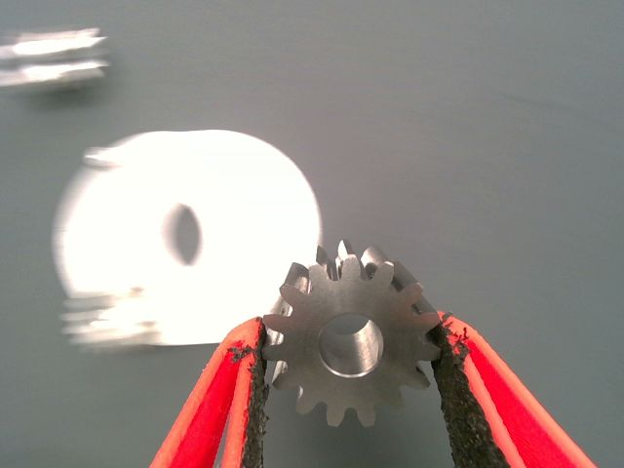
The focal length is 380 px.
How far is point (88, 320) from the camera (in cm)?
24.5
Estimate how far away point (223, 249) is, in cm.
23.8
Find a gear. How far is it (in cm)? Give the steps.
Location: (352, 343)
Edge pixels: (274, 385), (418, 283)
Size in the image = √((418 − 274)² + (385 − 283)²) = 176 px
Real size ≈ 4.0 cm
Distance = focal length × real size ÷ size in the image = 380 × 4.0 ÷ 176 = 8.6 cm
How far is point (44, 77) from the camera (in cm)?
24.3
